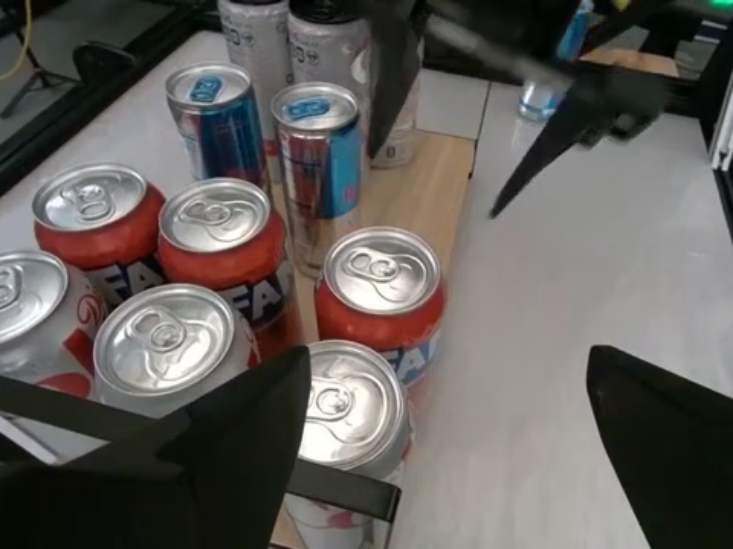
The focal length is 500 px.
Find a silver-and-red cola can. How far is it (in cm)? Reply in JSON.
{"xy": [381, 288], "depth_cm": 22.2}
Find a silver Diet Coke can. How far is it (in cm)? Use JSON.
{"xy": [356, 441], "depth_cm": 17.8}
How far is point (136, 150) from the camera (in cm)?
53.0
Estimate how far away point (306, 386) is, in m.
0.10
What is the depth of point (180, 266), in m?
0.23
